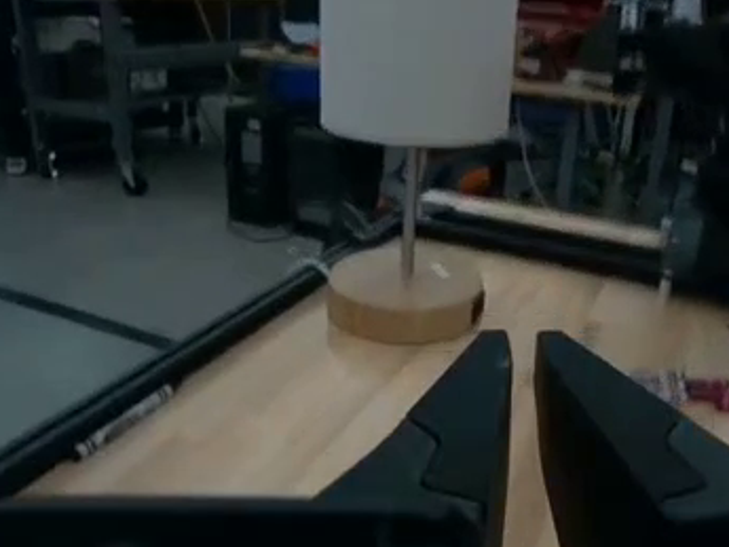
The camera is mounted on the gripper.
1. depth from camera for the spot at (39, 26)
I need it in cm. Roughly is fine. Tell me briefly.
368cm.
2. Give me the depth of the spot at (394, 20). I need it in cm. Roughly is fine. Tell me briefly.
Somewhere near 48cm.
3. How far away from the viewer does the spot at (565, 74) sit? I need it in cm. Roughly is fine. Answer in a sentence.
It's 290cm away.
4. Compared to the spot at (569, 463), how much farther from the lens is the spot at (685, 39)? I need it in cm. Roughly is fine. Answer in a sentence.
That's about 35cm.
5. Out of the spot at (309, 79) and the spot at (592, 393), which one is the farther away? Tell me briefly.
The spot at (309, 79), by depth.
